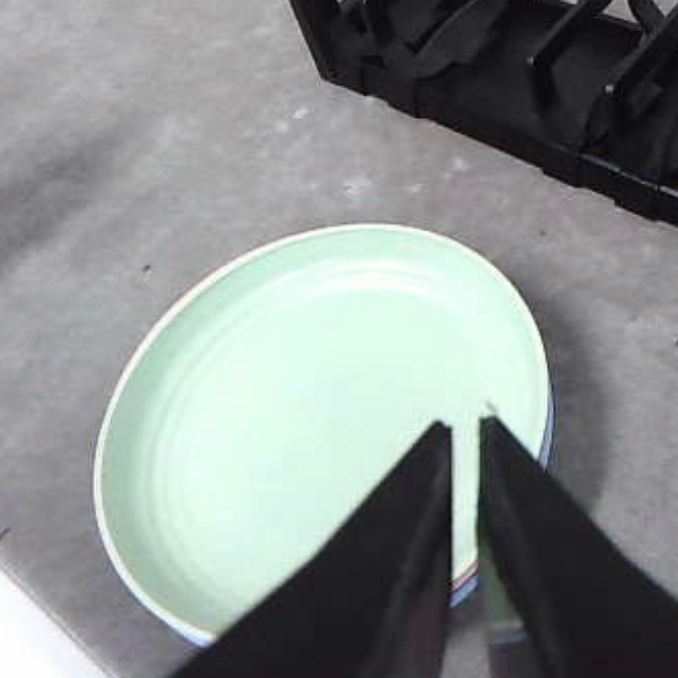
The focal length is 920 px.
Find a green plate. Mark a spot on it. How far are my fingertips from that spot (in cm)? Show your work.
Where the fingertips would meet: pixel (469, 451), depth ~ 12.3 cm
Green plate: pixel (297, 370), depth ~ 44.4 cm
Forward = object depth - fingertip depth = 44.4 - 12.3 = 32.1 cm
Right of the fingertips ~ -8.0 cm
Down from the fingertips ~ 3.8 cm
Straight-line distance = sqrt(forward**2 + right**2 + down**2) = sqrt(32.1**2 + (-8.0)**2 + 3.8**2) = 33.3 cm
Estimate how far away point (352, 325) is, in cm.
45.3
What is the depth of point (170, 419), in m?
0.432
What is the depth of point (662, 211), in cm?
46.9
